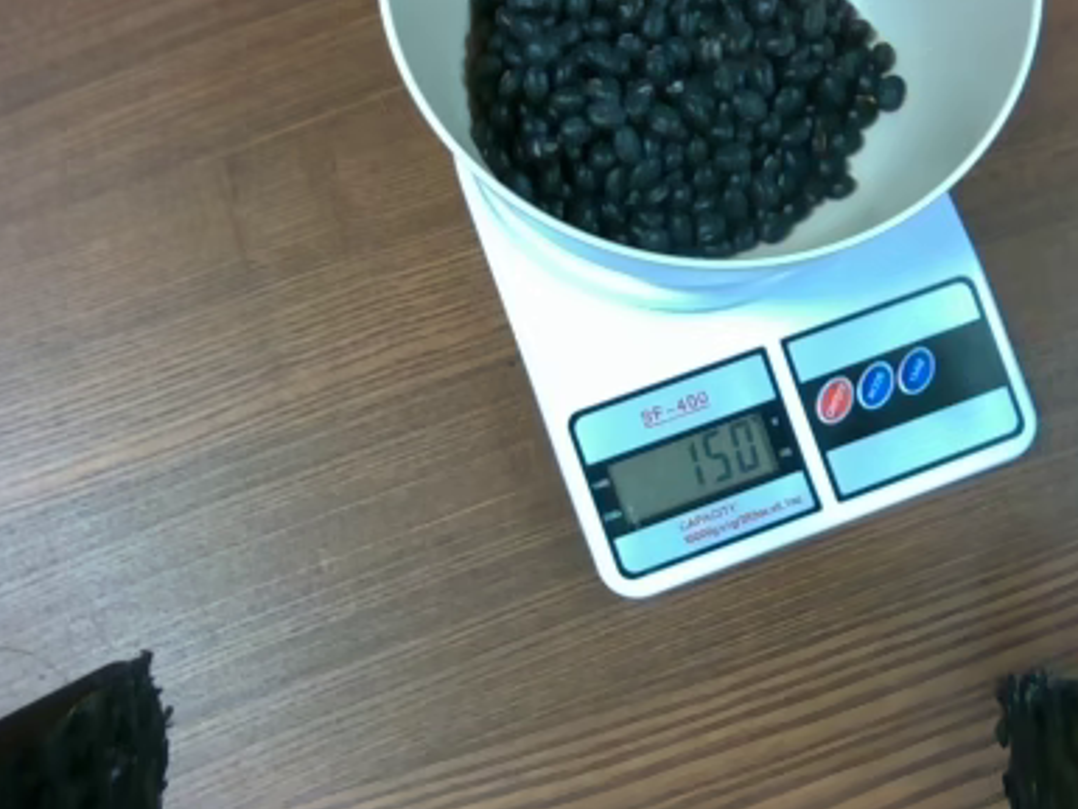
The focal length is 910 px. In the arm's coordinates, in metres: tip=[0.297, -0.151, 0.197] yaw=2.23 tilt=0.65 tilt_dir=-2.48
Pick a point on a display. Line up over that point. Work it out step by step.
Display: at (665, 480)
Spot straight below the gripper: (600, 623)
Gap right in the picture ≈ 0.020 m
Gap up in the picture ≈ 0.045 m
Picture right, in the arm's axes = (cos(yaw), sin(yaw)) = (cos(2.23), sin(2.23)) = (-0.612, 0.790)
Picture up, in the arm's axes = (-sin(yaw), cos(yaw)) = (-0.790, -0.612)
Move = gap right × picture right + gap up × picture up = 0.020 × (-0.612, 0.790) + 0.045 × (-0.790, -0.612) = (-0.048, -0.012) m
Target = tip + move = (0.297, -0.151) + (-0.048, -0.012) = (0.249, -0.163) m
Distance to move = √((-0.048)² + (-0.012)²) = 0.049 m
Lined up before the move (within 0.02 m)? 0.049 ≥ 0.02, so no
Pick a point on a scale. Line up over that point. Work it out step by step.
Scale: at (757, 418)
Spot straight below the gripper: (600, 623)
Gap right in the picture ≈ 0.049 m
Gap up in the picture ≈ 0.065 m
Picture right, in the arm's axes = (cos(yaw), sin(yaw)) = (cos(2.23), sin(2.23)) = (-0.612, 0.790)
Picture up, in the arm's axes = (-sin(yaw), cos(yaw)) = (-0.790, -0.612)
Move = gap right × picture right + gap up × picture up = 0.049 × (-0.612, 0.790) + 0.065 × (-0.790, -0.612) = (-0.081, -0.001) m
Target = tip + move = (0.297, -0.151) + (-0.081, -0.001) = (0.216, -0.152) m
Distance to move = √((-0.081)² + (-0.001)²) = 0.081 m
Lined up before the move (within 0.02 m)? 0.081 ≥ 0.02, so no
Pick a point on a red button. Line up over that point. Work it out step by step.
Red button: at (838, 393)
Spot straight below the gripper: (600, 623)
Gap right in the picture ≈ 0.075 m
Gap up in the picture ≈ 0.074 m
Picture right, in the arm's axes = (cos(yaw), sin(yaw)) = (cos(2.23), sin(2.23)) = (-0.612, 0.790)
Picture up, in the arm's axes = (-sin(yaw), cos(yaw)) = (-0.790, -0.612)
Move = gap right × picture right + gap up × picture up = 0.075 × (-0.612, 0.790) + 0.074 × (-0.790, -0.612) = (-0.104, 0.014) m
Target = tip + move = (0.297, -0.151) + (-0.104, 0.014) = (0.193, -0.137) m
Distance to move = √((-0.104)² + 0.014²) = 0.105 m
Lined up before the move (within 0.02 m)? 0.105 ≥ 0.02, so no
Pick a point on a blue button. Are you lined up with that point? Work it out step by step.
Blue button: at (919, 365)
Spot straight below the gripper: (600, 623)
Gap right in the picture ≈ 0.103 m
Gap up in the picture ≈ 0.084 m
Picture right, in the arm's axes = (cos(yaw), sin(yaw)) = (cos(2.23), sin(2.23)) = (-0.612, 0.790)
Picture up, in the arm's axes = (-sin(yaw), cos(yaw)) = (-0.790, -0.612)
Move = gap right × picture right + gap up × picture up = 0.103 × (-0.612, 0.790) + 0.084 × (-0.790, -0.612) = (-0.129, 0.030) m
Target = tip + move = (0.297, -0.151) + (-0.129, 0.030) = (0.168, -0.121) m
Distance to move = √((-0.129)² + 0.030²) = 0.132 m
Lined up (within 0.02 m)? 0.132 ≥ 0.02, so no
